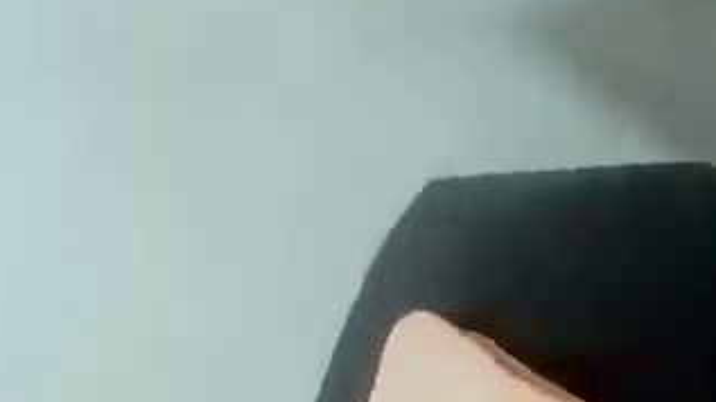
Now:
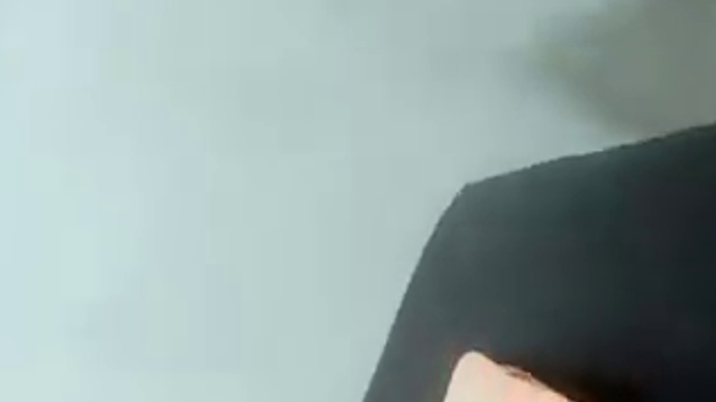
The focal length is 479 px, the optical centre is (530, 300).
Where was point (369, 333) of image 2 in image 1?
[302, 360]
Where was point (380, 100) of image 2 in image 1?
[334, 57]
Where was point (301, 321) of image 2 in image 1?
[217, 343]
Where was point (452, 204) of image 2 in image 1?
[416, 200]
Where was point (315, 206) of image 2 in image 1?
[238, 193]
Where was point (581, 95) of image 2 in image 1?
[584, 76]
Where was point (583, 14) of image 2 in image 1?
out of view
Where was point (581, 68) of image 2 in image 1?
[587, 43]
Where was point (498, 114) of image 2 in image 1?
[482, 87]
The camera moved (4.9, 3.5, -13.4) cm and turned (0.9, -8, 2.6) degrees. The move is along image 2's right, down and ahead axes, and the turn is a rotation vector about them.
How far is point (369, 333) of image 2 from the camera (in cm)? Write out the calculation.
Match in image 1: (302, 360)
Lens distortion: too large to triangulate
Depth ≈ 61.7 cm
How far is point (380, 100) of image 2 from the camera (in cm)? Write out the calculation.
Match in image 1: (334, 57)
Lens distortion: too large to triangulate
Depth ≈ 54.6 cm
